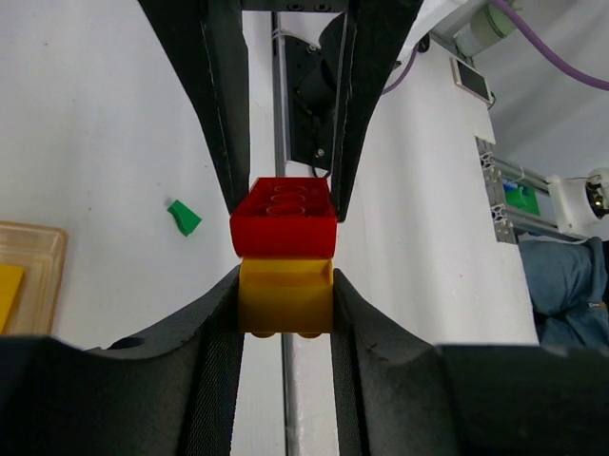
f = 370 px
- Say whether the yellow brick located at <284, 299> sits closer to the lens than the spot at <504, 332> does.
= yes
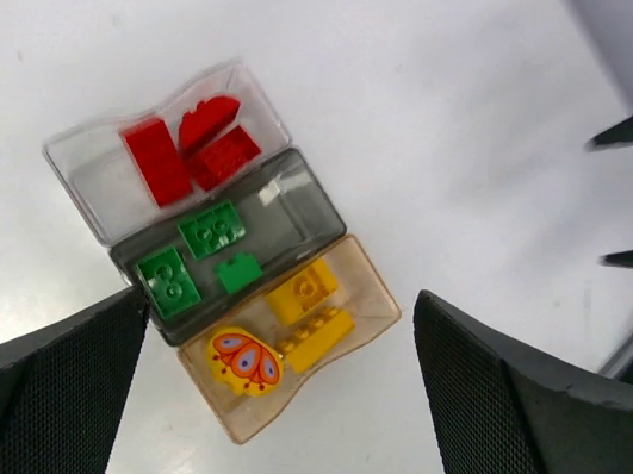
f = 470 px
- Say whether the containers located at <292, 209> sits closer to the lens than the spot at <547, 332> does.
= yes
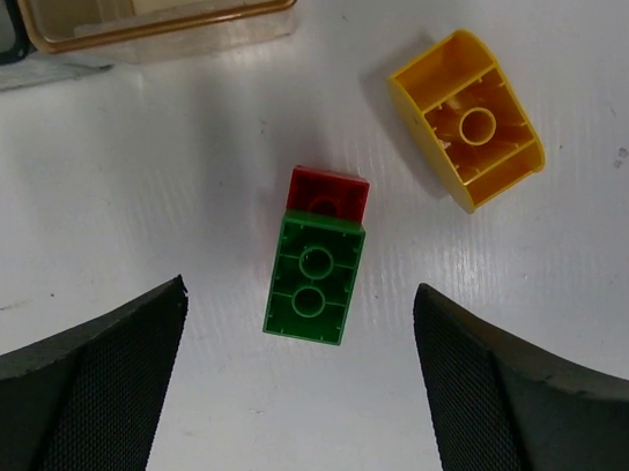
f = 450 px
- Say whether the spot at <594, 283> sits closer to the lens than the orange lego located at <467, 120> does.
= no
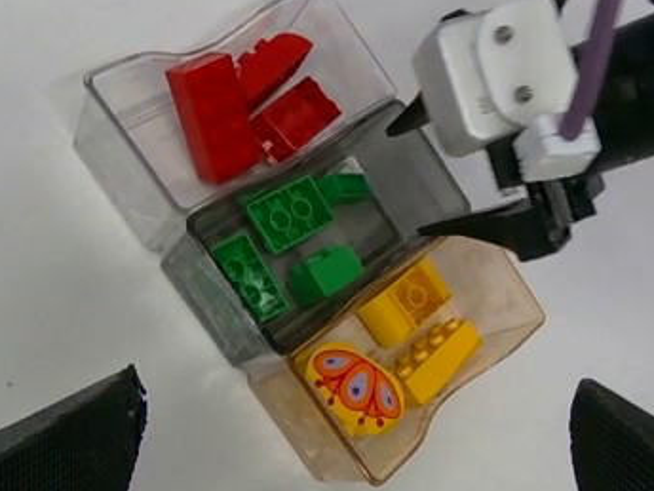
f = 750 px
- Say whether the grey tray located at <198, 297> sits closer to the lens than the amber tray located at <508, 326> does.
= yes
